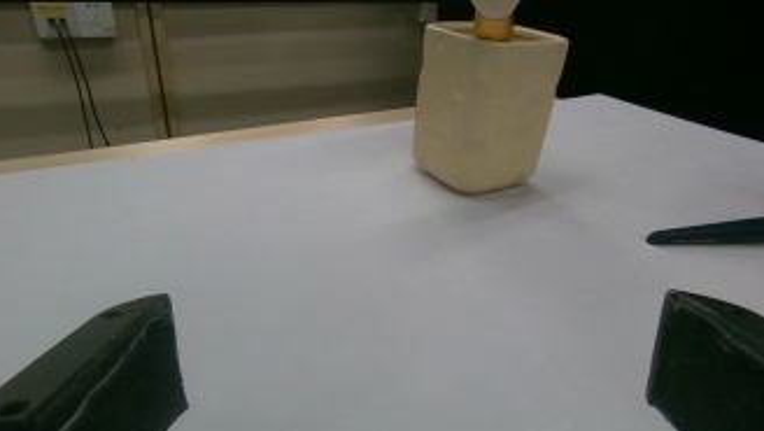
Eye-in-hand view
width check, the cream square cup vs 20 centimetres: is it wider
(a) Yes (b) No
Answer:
b
